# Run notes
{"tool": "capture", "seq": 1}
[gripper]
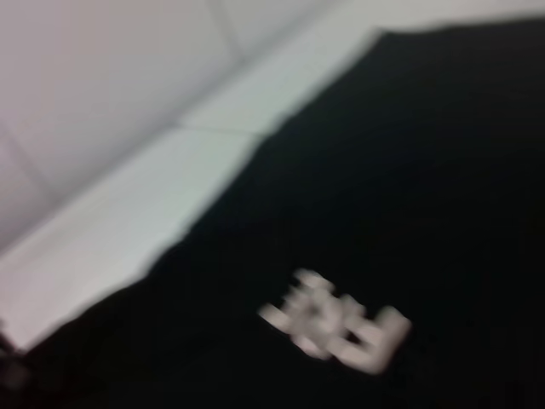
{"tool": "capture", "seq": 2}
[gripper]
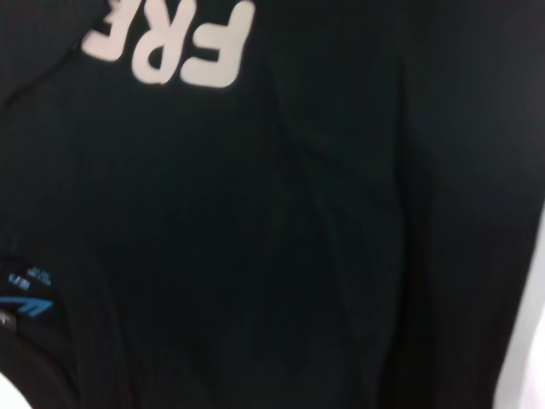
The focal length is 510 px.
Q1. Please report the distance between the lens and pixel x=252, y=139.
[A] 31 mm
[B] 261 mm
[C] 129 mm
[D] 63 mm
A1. [B] 261 mm

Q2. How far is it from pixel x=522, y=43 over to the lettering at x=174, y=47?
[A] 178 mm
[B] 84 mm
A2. [A] 178 mm

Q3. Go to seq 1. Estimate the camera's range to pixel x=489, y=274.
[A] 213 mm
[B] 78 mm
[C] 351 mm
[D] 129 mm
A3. [C] 351 mm

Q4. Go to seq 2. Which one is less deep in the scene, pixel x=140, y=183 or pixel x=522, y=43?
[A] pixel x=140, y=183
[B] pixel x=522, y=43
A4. [B] pixel x=522, y=43

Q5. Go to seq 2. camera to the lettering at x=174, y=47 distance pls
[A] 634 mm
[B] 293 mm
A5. [B] 293 mm

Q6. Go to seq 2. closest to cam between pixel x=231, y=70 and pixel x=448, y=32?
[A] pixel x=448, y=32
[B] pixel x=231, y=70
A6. [A] pixel x=448, y=32

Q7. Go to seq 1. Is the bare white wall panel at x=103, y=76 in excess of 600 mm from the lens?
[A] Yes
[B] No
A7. [A] Yes

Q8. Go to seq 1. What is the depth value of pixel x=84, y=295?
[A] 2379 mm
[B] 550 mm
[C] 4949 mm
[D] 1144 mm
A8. [B] 550 mm

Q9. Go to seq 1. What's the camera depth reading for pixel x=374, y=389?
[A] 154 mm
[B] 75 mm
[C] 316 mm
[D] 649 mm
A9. [C] 316 mm

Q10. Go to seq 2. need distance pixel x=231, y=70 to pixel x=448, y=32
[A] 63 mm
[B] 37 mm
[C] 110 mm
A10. [C] 110 mm

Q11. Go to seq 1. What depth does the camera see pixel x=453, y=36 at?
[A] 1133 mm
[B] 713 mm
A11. [B] 713 mm

